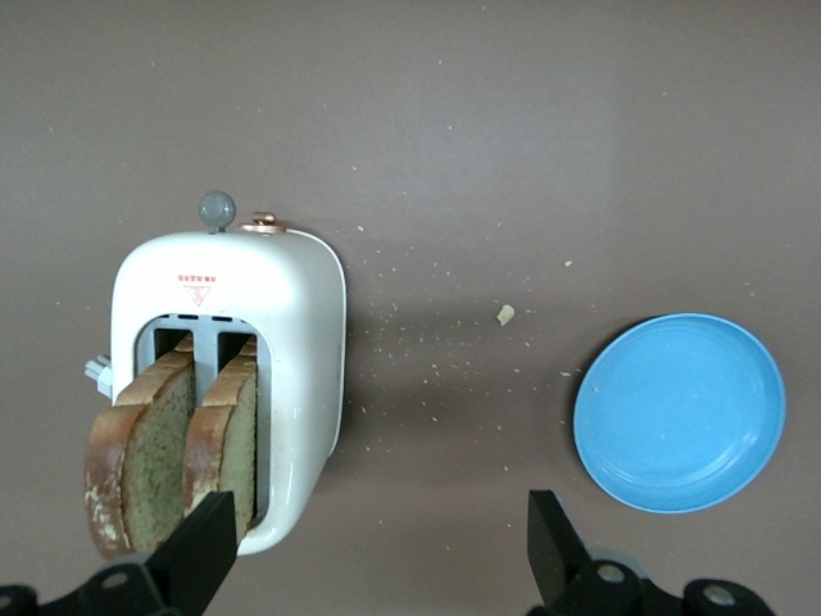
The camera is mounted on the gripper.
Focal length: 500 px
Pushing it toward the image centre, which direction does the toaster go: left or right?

right

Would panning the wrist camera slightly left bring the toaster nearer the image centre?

yes

